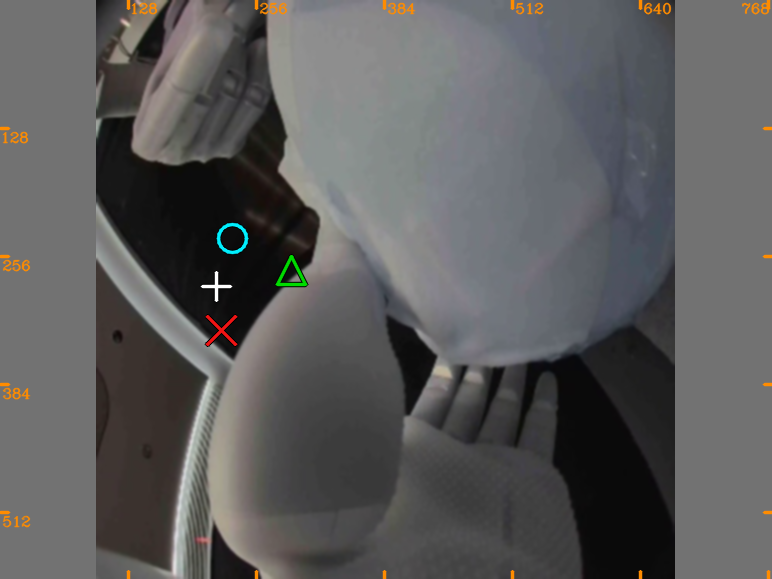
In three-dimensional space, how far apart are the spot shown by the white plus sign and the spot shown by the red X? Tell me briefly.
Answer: Somewhere around 0.32 meters.
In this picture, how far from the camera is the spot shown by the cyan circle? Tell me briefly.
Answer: The spot shown by the cyan circle sits about 1.22 meters away.
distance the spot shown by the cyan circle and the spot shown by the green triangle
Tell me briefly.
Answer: About 0.47 meters.
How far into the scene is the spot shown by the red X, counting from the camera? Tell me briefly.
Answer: Its depth is about 1.41 meters.
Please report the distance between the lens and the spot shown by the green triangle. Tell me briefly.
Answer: The depth is 1.39 meters.
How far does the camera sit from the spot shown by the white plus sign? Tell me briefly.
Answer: The depth is 1.29 meters.
